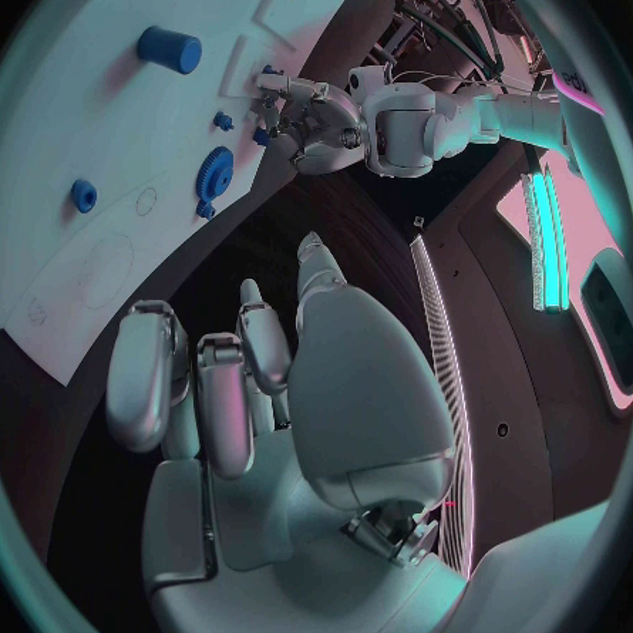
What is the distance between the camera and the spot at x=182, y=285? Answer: About 0.311m.
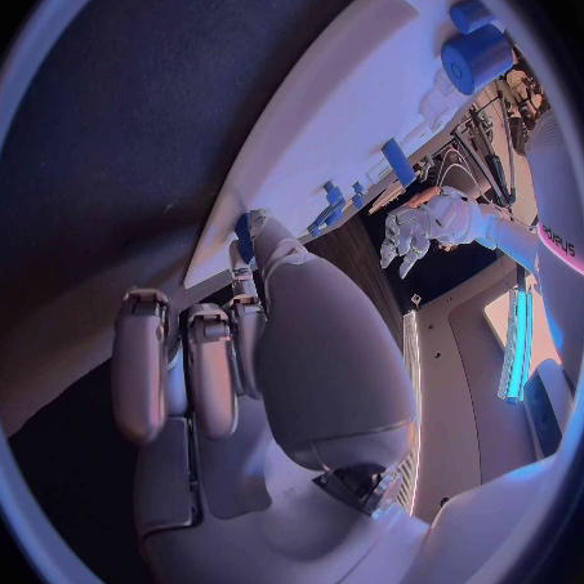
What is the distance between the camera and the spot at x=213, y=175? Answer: About 0.076m.
